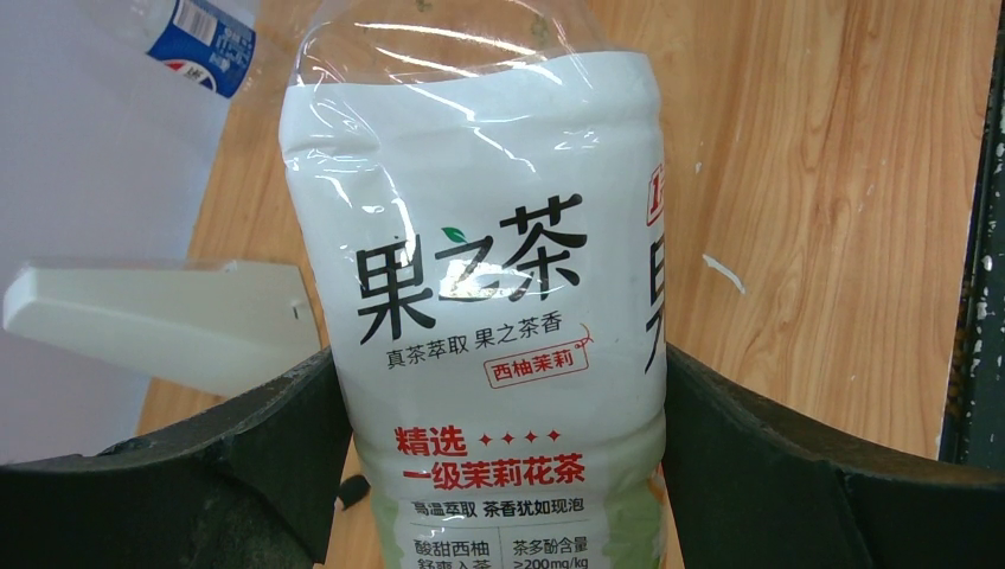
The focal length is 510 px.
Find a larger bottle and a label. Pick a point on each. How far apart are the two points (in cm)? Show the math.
Larger bottle: pixel (472, 139), depth ≈ 9.3 cm
Label: pixel (204, 48), depth ≈ 45.7 cm
Difference in the image plane ≈ 33.1 cm
Depth difference = 45.7 - 9.3 = 36.4 cm
Straight-line distance = √(difference in the image plane² + depth difference²) = √(33.1² + 36.4²) = 49.2 cm
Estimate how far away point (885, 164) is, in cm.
27.5
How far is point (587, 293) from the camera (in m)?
0.100
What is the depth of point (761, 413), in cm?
9.3
